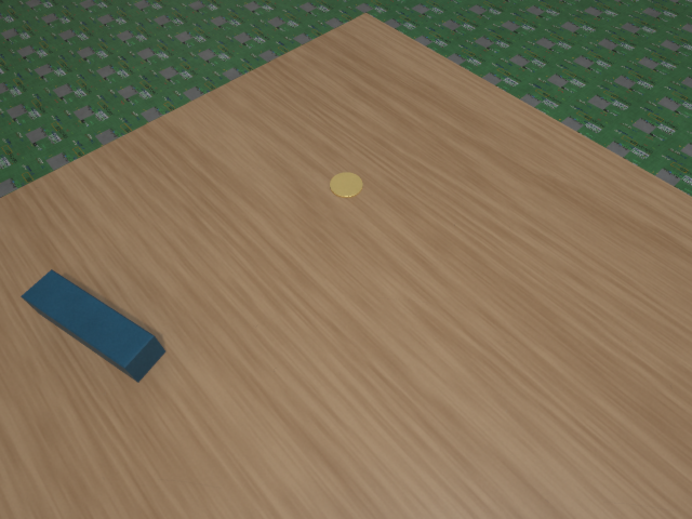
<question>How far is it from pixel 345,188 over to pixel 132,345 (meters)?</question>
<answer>0.18</answer>
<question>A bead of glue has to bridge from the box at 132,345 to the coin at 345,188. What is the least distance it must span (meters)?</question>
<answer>0.16</answer>
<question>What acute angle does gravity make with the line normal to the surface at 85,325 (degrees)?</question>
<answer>0</answer>
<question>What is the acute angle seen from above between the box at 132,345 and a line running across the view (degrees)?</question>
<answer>32</answer>
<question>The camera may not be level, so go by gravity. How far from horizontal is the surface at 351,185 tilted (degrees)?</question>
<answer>0</answer>
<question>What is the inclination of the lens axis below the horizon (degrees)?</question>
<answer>55</answer>
